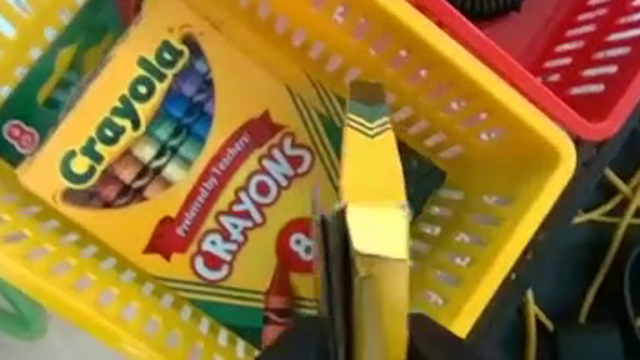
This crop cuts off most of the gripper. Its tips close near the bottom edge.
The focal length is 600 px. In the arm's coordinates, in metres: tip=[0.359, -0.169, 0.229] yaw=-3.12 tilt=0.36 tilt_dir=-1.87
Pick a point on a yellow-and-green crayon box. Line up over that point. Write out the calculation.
Yellow-and-green crayon box: pixel (370, 270)
Where the gripper would land: (374, 349)
Error right in the image ~ -0.006 m
Error up in the image ~ 0.015 m
Image right, in the arm's axes = (cos(yaw), sin(yaw)) = (cos(-3.12), sin(-3.12)) = (-1.000, -0.022)
Image up, in the arm's axes = (-sin(yaw), cos(yaw)) = (0.022, -1.000)
Move = error right * image right + error up * image up = -0.006 * (-1.000, -0.022) + 0.015 * (0.022, -1.000) = (0.006, -0.015) m
Target = tip + move = (0.359, -0.169) + (0.006, -0.015) = (0.365, -0.184) m
Distance to move = sqrt(0.006**2 + (-0.015)**2) = 0.016 m
Lined up already (within 0.02 m)? 0.016 < 0.02, so yes
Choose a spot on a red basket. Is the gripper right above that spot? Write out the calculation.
Red basket: pixel (593, 15)
Where the gripper would land: (374, 349)
Error right in the image ~ 0.098 m
Error up in the image ~ 0.099 m
Image right, in the arm's axes = (cos(yaw), sin(yaw)) = (cos(-3.12), sin(-3.12)) = (-1.000, -0.022)
Image up, in the arm's axes = (-sin(yaw), cos(yaw)) = (0.022, -1.000)
Move = error right * image right + error up * image up = 0.098 * (-1.000, -0.022) + 0.099 * (0.022, -1.000) = (-0.096, -0.101) m
Target = tip + move = (0.359, -0.169) + (-0.096, -0.101) = (0.263, -0.270) m
Distance to move = sqrt((-0.096)**2 + (-0.101)**2) = 0.139 m
Lined up (within 0.02 m)? 0.139 >= 0.02, so no
